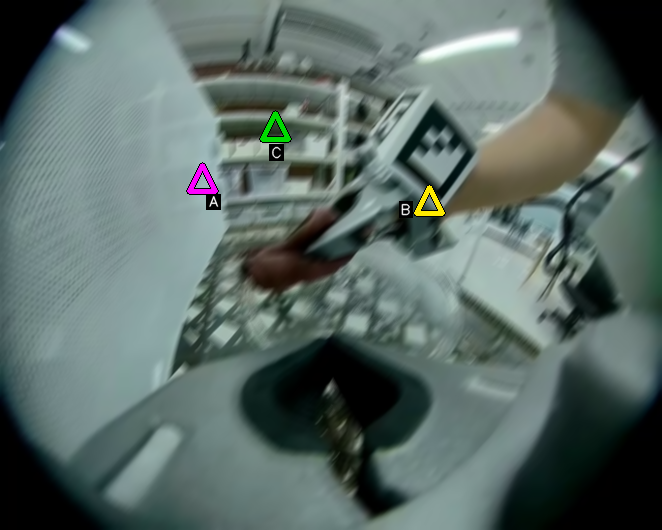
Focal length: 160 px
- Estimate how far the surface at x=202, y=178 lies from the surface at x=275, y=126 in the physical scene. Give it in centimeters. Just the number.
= 202.4
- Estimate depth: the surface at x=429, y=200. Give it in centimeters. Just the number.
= 10.0
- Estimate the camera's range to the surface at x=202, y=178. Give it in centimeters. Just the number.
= 17.0
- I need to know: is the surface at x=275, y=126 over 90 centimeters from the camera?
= yes
